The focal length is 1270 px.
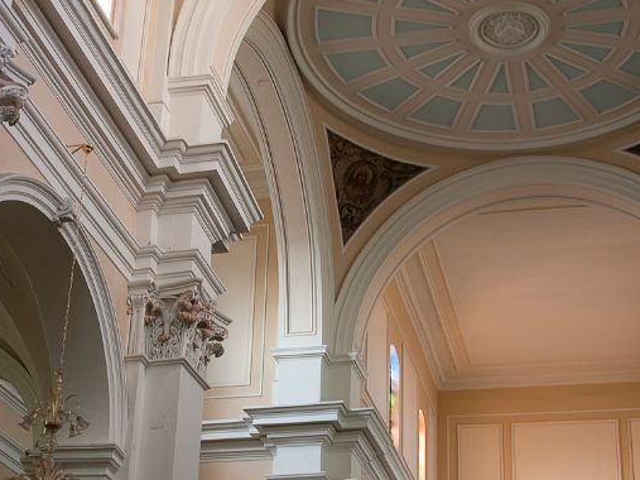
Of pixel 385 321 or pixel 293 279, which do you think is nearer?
pixel 293 279

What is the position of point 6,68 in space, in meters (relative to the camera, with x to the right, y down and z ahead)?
(-1.66, -0.90, 6.89)

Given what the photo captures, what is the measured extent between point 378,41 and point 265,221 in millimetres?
3865

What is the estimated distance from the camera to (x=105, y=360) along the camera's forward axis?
8.66 meters

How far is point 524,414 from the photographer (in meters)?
22.9

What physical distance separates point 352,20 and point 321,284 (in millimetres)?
3162

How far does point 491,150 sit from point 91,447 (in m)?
7.62

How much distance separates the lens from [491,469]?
22660 millimetres

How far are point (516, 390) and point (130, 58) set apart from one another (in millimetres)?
15012

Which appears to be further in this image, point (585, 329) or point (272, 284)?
point (585, 329)

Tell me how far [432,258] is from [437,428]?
5293mm

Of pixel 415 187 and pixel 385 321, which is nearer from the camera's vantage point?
pixel 415 187

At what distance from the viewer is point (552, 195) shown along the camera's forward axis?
15.0 meters

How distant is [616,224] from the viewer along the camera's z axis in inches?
694

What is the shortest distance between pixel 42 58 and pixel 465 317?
1379 cm

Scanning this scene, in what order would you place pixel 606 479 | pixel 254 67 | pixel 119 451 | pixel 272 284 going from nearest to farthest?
pixel 119 451, pixel 254 67, pixel 272 284, pixel 606 479

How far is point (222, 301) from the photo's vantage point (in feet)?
52.0

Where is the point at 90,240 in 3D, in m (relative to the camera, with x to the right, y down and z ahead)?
(-1.53, 0.01, 8.55)

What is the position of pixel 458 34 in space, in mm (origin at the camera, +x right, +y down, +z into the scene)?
(1408, -2073, 12940)

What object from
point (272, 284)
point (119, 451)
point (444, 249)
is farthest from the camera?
point (444, 249)

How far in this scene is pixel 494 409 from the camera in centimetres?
2310

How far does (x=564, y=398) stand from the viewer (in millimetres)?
22899

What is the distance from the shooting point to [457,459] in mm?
22820
